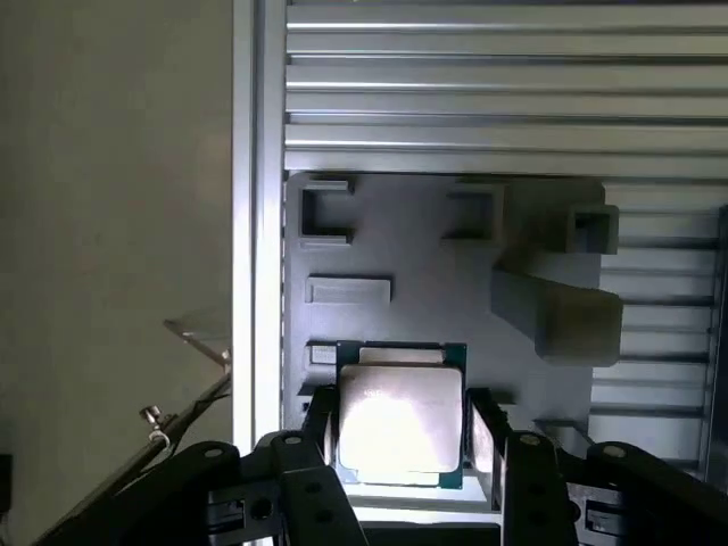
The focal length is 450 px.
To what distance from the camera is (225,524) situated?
0.095 metres

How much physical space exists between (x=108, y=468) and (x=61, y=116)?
0.922 metres

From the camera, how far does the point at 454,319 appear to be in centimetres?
30.1

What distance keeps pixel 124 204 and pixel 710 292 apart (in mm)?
1193

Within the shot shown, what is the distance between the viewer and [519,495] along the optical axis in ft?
0.271

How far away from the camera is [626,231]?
299mm

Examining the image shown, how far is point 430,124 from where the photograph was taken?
11.77 inches

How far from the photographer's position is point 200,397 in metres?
0.588

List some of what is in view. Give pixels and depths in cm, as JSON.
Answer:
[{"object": "cpu", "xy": [402, 414], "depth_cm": 13.9}]

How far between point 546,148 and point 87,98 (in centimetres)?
120.9

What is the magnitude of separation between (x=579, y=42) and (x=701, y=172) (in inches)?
4.62

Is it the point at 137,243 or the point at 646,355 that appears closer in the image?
the point at 646,355

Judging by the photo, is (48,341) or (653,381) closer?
(653,381)

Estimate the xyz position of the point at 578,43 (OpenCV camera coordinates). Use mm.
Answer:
(141, -153, 290)

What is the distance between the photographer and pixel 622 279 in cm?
30.2

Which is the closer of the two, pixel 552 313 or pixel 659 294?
pixel 552 313

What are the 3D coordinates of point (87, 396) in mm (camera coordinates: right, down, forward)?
(-729, 313, 1170)

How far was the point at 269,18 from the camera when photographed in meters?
0.297
